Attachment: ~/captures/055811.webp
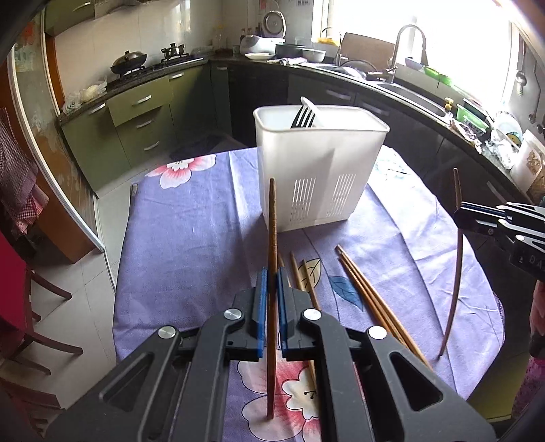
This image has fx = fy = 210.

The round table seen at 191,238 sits 28.9 cm from the camera.
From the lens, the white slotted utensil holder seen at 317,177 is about 22.5 cm away.
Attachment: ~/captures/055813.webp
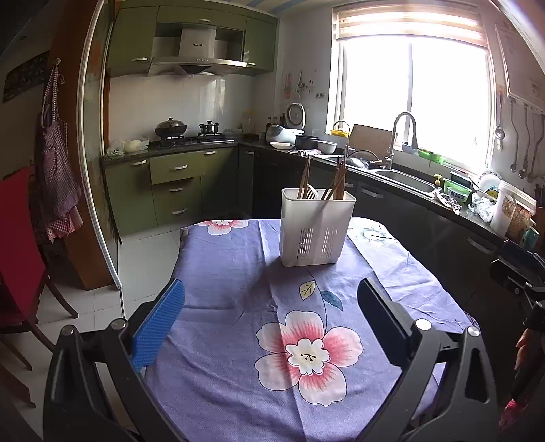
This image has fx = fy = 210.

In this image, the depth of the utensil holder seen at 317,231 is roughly 41.5 cm.
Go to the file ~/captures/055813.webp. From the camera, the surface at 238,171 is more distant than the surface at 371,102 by 61.8 cm.
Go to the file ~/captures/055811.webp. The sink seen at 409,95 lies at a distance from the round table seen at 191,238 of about 126.6 cm.
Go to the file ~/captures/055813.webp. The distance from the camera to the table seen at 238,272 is 42.7 cm.
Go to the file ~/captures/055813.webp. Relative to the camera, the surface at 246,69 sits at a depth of 186.3 cm.
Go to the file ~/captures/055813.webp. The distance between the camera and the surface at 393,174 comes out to 121.8 cm.
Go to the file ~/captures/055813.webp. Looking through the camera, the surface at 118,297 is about 108.3 cm away.
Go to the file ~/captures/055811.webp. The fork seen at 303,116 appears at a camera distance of 21.6 cm.
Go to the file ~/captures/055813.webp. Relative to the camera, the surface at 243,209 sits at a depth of 220.5 cm.
